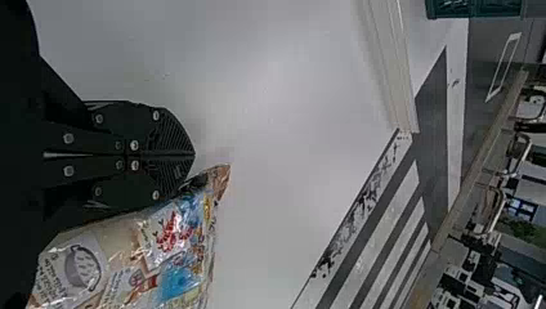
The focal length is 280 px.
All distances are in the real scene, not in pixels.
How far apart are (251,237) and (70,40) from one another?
0.246 meters

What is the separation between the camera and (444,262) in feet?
20.984

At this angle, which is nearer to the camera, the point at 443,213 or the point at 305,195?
the point at 305,195

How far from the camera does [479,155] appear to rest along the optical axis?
5854mm

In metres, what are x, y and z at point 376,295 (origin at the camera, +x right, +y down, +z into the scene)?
(1.321, 1.895, 3.698)

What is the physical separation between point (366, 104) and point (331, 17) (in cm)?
15.3

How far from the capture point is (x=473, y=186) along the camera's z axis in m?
5.777

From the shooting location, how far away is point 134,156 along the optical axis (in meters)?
0.173

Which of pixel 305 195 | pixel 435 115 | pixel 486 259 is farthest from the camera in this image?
pixel 486 259

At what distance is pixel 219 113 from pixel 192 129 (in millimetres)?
27

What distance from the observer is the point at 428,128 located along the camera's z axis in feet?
9.984

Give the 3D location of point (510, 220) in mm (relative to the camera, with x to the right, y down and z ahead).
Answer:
(9523, 2761, 11321)

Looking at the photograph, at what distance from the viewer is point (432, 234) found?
5.117 metres

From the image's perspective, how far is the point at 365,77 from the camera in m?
0.388

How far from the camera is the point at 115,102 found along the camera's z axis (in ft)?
0.536

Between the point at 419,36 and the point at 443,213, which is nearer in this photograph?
the point at 419,36

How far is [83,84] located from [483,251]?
901.7 cm

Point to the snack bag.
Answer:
(178, 258)
